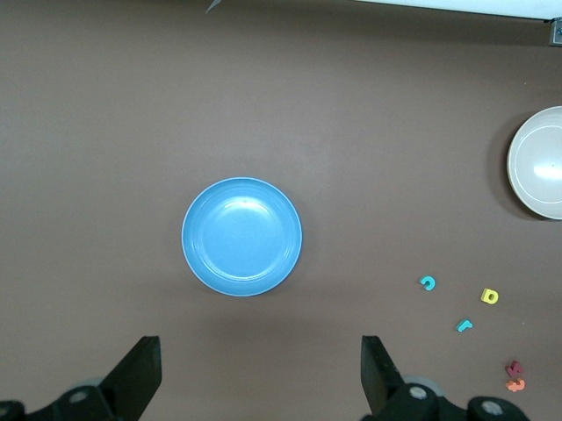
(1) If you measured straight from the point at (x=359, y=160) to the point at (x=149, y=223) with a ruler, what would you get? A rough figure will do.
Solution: 38cm
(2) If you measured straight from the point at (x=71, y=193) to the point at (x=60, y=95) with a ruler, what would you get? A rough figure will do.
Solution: 17cm
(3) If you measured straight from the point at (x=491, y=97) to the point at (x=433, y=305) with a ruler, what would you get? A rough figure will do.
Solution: 39cm
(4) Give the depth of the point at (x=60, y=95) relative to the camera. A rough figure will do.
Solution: 57cm
